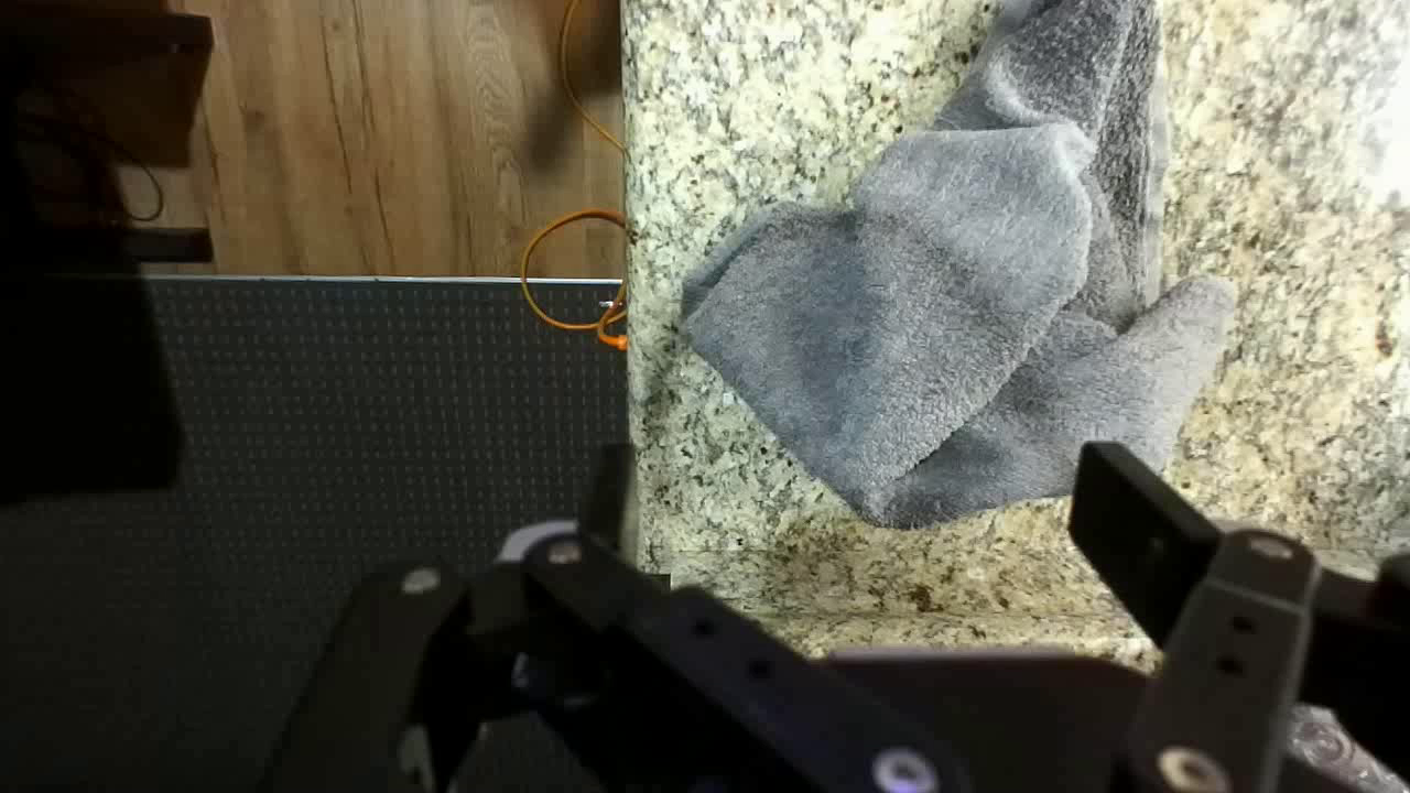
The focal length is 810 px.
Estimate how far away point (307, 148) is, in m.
1.280
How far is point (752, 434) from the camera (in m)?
0.559
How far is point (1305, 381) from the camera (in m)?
0.559
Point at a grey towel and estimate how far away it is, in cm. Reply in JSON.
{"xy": [928, 323], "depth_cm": 38.9}
